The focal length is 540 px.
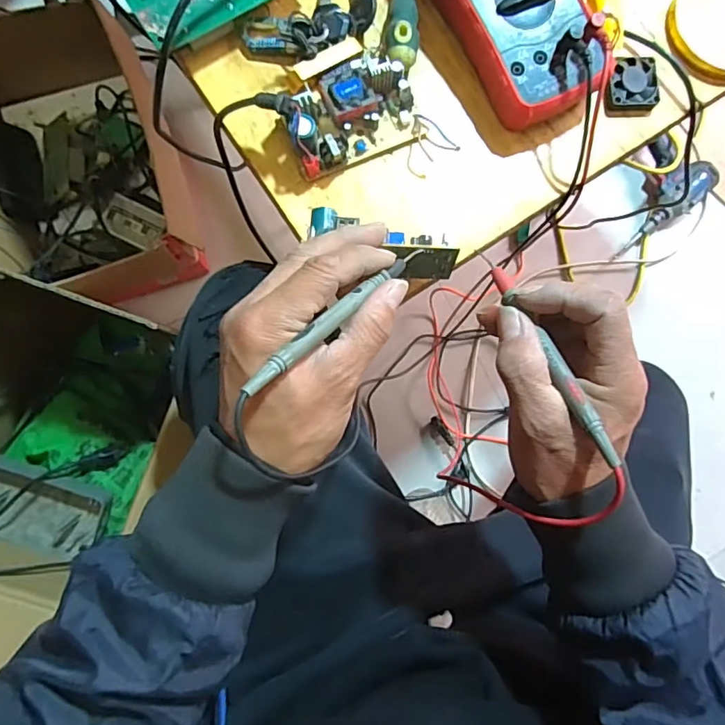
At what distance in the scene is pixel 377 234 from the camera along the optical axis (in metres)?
0.324

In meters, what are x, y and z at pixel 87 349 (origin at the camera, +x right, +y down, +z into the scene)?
(-0.409, -0.023, 0.859)

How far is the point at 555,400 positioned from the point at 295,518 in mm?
233

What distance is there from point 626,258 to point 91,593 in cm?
94.9

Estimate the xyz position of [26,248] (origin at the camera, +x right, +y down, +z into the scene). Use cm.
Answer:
(-50.1, -17.5, 85.6)

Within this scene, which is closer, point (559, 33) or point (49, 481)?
point (559, 33)

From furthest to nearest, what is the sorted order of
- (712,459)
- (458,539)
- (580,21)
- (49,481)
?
(712,459) > (49,481) > (458,539) > (580,21)

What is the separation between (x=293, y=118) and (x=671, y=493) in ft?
1.632

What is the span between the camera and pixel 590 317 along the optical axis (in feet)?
0.875

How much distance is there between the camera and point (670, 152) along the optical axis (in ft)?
2.919

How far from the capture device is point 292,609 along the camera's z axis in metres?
0.432

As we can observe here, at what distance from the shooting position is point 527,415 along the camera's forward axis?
0.274 metres

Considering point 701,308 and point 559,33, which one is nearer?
point 559,33

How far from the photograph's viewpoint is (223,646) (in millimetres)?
282

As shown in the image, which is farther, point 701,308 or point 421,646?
point 701,308

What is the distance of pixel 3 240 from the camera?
2.693 ft

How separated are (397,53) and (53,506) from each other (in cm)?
69.0

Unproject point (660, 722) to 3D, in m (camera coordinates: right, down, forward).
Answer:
(0.162, 0.195, 0.290)

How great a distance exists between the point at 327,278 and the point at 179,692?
0.208m

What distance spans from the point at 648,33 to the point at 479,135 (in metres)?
0.169

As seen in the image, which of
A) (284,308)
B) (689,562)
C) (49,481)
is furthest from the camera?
(49,481)

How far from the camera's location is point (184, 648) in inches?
10.61

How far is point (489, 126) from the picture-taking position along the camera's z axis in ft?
1.309
